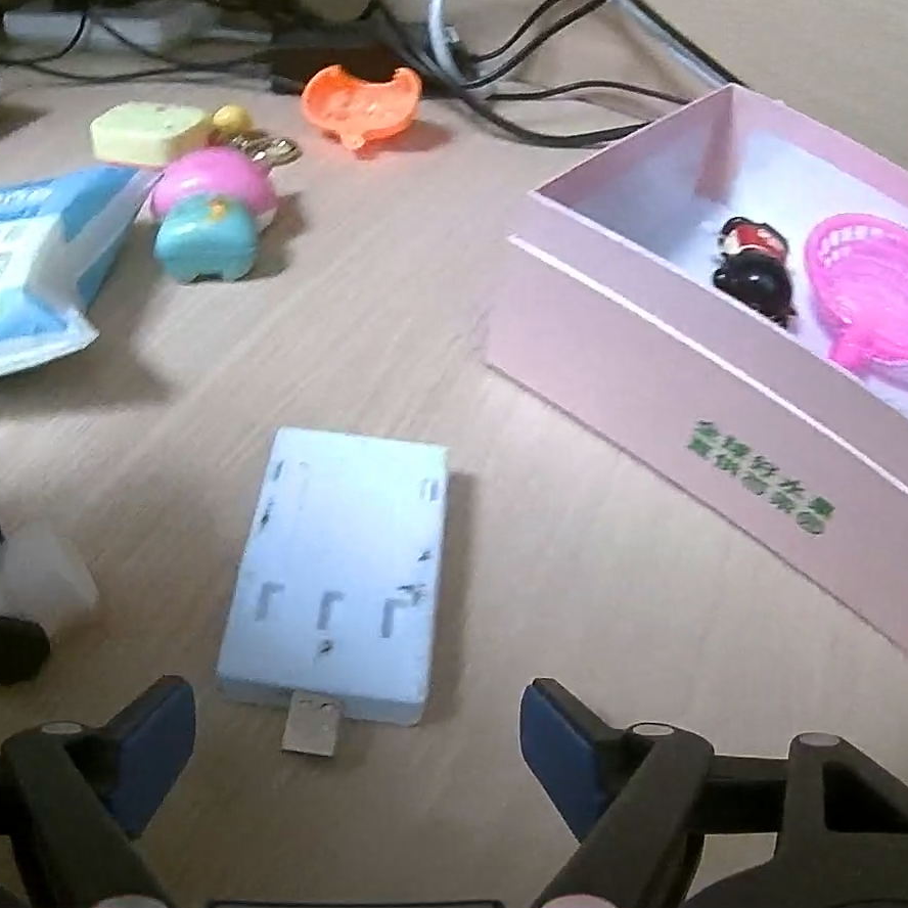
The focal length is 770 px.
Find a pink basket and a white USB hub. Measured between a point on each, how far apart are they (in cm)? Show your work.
Pink basket: at (893, 299), depth ≈ 26.3 cm
White USB hub: at (338, 571), depth ≈ 18.5 cm
Difference across the image ≈ 25.7 cm
Depth difference = 26.3 − 18.5 = 7.8 cm
Straight-line distance = √(difference across the image² + depth difference²) = √(25.7² + 7.8²) = 26.9 cm
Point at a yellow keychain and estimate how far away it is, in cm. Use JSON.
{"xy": [145, 130], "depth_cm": 32.1}
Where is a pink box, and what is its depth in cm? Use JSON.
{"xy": [784, 473], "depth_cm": 19.5}
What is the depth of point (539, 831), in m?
0.166
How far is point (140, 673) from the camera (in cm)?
19.0
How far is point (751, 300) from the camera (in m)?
0.260
